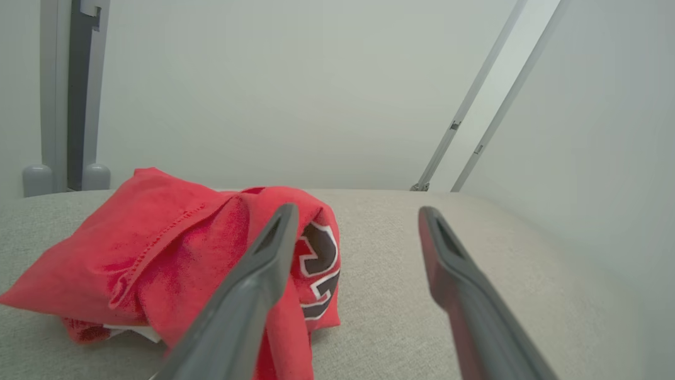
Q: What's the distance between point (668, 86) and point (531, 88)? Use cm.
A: about 34.5 centimetres
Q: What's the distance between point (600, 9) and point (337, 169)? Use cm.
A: about 86.2 centimetres
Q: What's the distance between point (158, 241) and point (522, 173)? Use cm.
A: about 105.7 centimetres
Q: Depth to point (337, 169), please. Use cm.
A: about 93.1 centimetres
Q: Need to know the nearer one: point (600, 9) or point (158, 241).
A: point (158, 241)
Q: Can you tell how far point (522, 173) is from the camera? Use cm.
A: about 96.4 centimetres
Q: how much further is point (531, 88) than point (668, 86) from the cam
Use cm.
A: about 29.0 centimetres
